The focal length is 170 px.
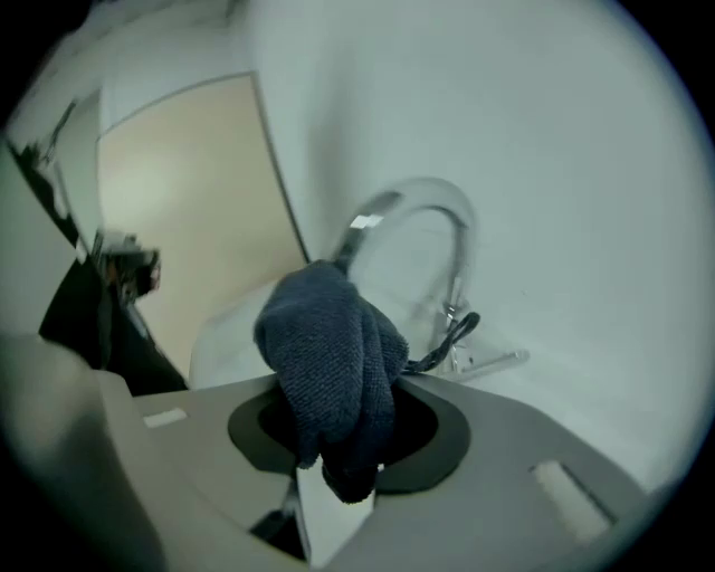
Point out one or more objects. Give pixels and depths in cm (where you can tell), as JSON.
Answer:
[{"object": "arch", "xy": [434, 193]}, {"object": "cloth", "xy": [330, 352], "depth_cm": 6.5}]

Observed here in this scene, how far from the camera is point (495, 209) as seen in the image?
0.538 feet

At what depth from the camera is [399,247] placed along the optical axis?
1.109 feet

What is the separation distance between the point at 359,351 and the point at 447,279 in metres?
0.262

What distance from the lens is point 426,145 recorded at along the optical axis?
195 mm

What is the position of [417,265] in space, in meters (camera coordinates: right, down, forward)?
(0.124, -0.034, 0.319)

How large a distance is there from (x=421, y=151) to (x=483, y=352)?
0.323 metres

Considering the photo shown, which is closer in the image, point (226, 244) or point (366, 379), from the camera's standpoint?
point (366, 379)

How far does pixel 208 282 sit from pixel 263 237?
0.352 metres

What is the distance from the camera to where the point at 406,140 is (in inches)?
8.44

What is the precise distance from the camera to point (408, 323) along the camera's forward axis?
338 millimetres

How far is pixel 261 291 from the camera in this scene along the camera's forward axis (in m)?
0.533

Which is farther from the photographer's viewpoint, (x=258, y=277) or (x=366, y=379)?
(x=258, y=277)

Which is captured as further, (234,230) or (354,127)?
(234,230)

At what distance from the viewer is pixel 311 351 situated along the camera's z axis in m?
0.065

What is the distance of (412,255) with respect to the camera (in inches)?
12.48

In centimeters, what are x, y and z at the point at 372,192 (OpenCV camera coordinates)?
(3.8, -18.9, 33.0)

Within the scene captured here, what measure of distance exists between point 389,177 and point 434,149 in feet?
0.330
